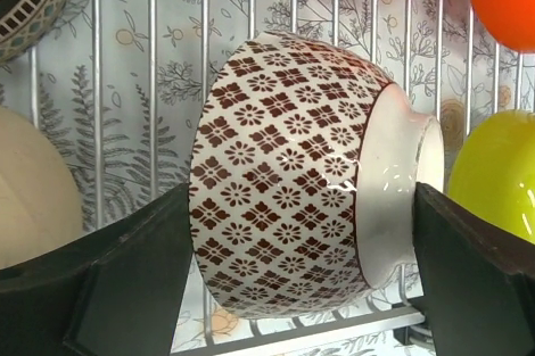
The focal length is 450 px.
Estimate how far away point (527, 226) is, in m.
0.243
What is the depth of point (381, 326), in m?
0.235
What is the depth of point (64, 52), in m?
0.224
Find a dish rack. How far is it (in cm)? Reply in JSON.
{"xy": [391, 314], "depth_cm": 24.2}
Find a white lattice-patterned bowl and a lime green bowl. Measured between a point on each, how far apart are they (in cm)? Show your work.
White lattice-patterned bowl: pixel (312, 151), depth ~ 13.3 cm
Lime green bowl: pixel (529, 174), depth ~ 24.4 cm
Offset across the image ~ 12.1 cm
Depth offset = 24.4 - 13.3 = 11.1 cm
Total distance = sqrt(offset across the image**2 + depth offset**2) = sqrt(12.1**2 + 11.1**2) = 16.4 cm
